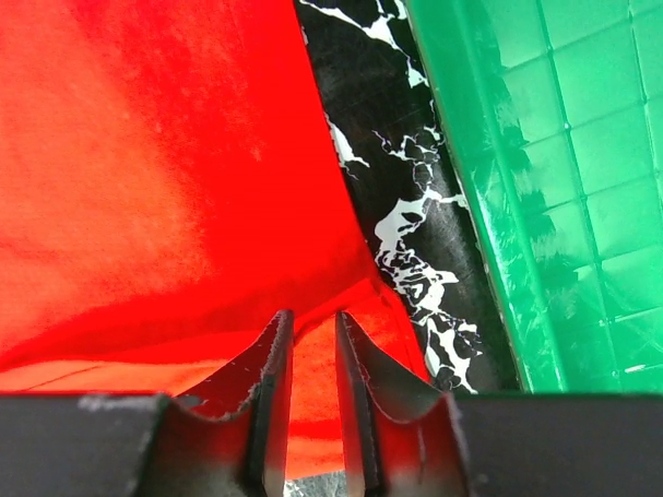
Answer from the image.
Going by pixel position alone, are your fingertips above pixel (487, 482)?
Yes.

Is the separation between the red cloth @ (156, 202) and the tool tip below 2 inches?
No

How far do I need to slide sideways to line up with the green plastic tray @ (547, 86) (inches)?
3.3 inches to the right or so.

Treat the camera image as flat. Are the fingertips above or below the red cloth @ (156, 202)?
The fingertips appear below the red cloth @ (156, 202) in the camera image.

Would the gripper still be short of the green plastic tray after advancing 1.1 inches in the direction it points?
Yes

